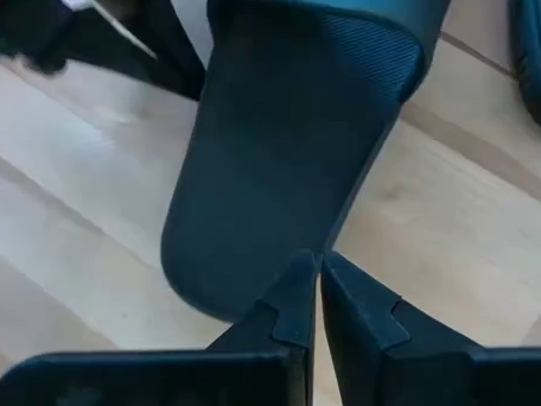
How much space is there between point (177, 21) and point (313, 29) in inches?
2.38

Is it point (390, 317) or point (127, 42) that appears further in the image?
point (127, 42)

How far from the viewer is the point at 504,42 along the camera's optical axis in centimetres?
17.9

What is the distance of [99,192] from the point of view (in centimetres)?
21.3

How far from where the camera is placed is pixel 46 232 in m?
0.22

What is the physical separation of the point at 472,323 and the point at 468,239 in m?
0.04

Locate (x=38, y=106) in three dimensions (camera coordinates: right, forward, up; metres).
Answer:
(-0.130, 0.221, 0.054)

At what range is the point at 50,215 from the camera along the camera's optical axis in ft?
0.71

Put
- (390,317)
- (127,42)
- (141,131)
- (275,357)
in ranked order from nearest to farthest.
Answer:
(275,357) < (390,317) < (127,42) < (141,131)

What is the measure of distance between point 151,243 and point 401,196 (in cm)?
13.1

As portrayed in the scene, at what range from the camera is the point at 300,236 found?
16.1 centimetres

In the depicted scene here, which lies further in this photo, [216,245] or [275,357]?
[216,245]

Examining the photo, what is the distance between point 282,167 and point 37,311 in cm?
16.3

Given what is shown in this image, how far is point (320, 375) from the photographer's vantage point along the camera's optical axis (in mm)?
193

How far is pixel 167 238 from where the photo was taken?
0.559 ft

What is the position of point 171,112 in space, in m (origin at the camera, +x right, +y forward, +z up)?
(-0.052, 0.207, 0.048)

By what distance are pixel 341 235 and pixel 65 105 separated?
0.17m

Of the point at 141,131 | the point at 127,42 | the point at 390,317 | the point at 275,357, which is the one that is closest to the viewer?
the point at 275,357

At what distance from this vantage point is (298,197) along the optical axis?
0.529ft

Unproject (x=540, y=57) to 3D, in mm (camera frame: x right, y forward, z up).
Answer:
(117, 160, 63)

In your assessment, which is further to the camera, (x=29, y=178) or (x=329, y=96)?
(x=29, y=178)

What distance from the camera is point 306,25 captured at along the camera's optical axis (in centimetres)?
15.5

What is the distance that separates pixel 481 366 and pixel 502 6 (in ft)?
0.67
